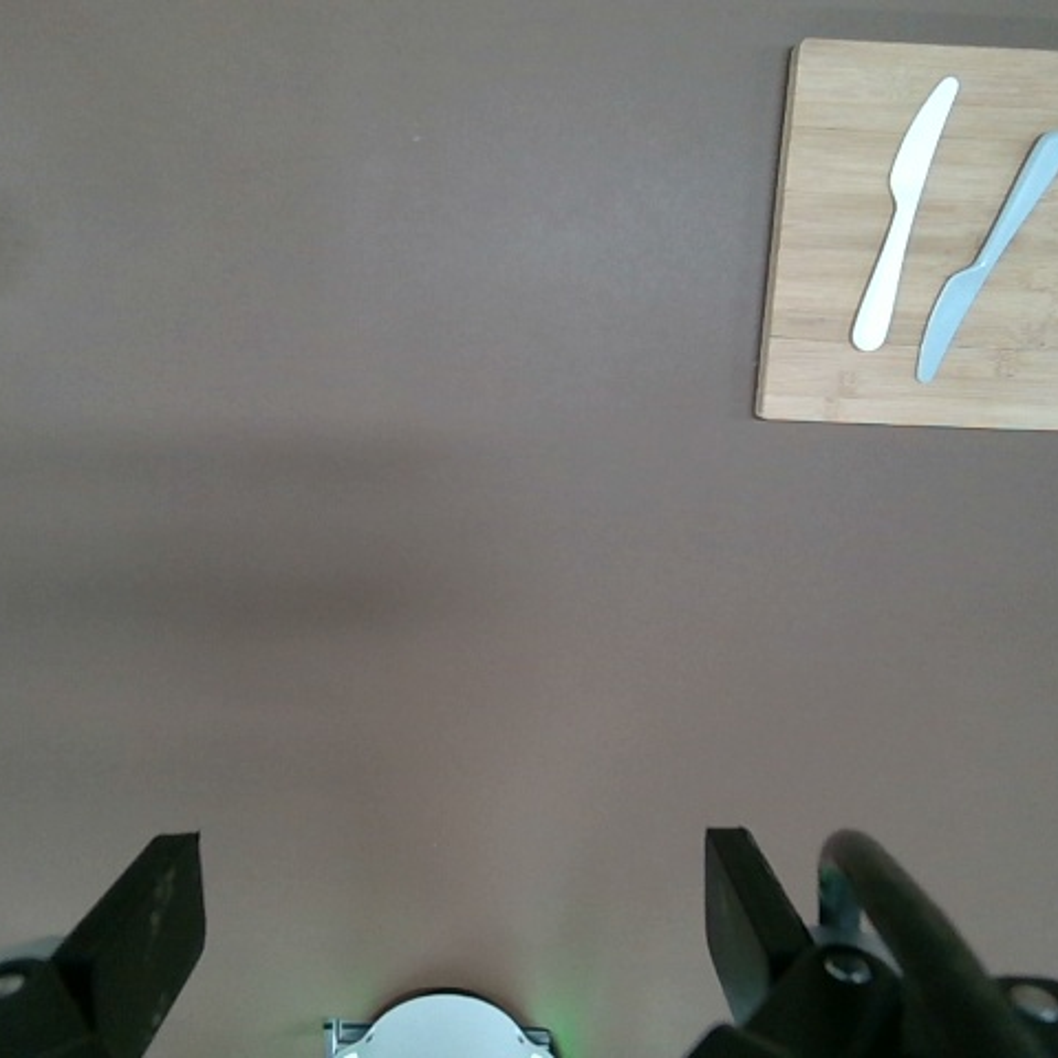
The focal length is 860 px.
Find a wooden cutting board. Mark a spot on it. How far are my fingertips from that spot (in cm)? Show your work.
Where the fingertips would meet: pixel (453, 843), depth: about 16.4 cm
Wooden cutting board: pixel (1041, 358), depth: about 58.6 cm
Ahead = object depth - fingertip depth = 58.6 - 16.4 = 42.2 cm
Right of the fingertips: about 37.9 cm
Down from the fingertips: about -18.1 cm
Distance = sqrt(ahead^2 + right^2 + down^2) = sqrt(42.2^2 + 37.9^2 + (-18.1)^2) = 59.5 cm
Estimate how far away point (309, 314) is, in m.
0.571
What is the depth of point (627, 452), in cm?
60.0
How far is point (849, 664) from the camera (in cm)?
64.3
